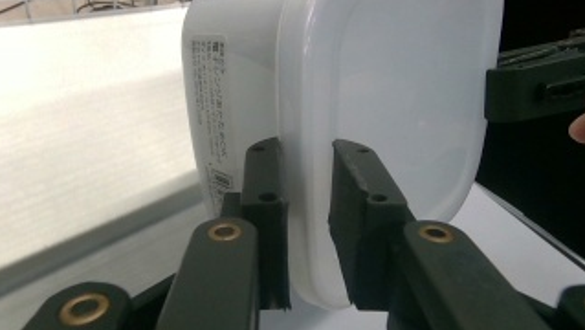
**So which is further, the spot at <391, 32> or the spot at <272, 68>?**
the spot at <391, 32>

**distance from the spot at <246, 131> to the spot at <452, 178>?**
11.0cm

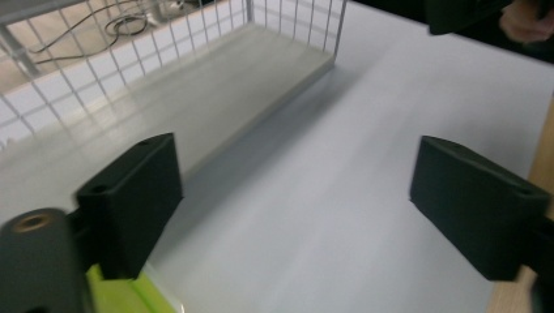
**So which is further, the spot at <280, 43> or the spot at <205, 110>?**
the spot at <280, 43>

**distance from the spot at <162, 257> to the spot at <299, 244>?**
10.5cm

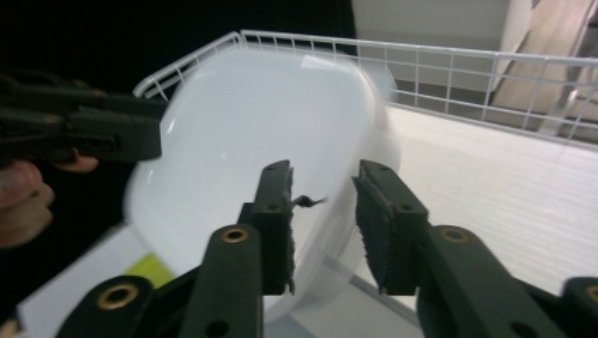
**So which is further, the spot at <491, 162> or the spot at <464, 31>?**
the spot at <464, 31>

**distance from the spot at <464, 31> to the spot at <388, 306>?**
162.3cm

